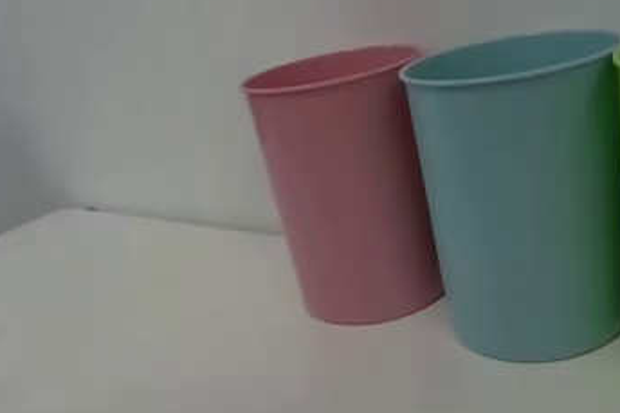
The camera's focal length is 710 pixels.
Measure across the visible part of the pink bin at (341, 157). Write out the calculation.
Real size ≈ 26.3 cm
Edges: (329, 55), (378, 321)
Size in the image = √((378 - 329)² + (321 - 55)²) = 270 px
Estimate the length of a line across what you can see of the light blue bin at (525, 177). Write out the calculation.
Real size ≈ 26.4 cm
Edges: (506, 40), (565, 358)
Size in the image = √((565 - 506)² + (358 - 40)²) = 323 px
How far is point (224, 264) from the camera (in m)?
0.847
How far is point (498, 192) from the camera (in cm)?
49.2
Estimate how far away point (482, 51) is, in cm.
58.9
